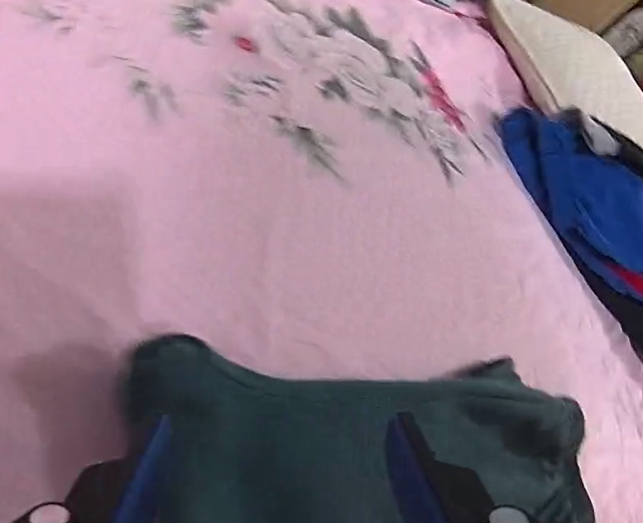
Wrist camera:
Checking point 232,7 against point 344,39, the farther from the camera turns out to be point 344,39.
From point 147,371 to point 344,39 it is 36 cm.
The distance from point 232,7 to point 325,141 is 13 cm.
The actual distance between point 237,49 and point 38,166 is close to 18 cm.
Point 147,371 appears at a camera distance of 17 cm.
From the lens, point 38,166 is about 21 cm away.
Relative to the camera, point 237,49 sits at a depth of 33 cm.
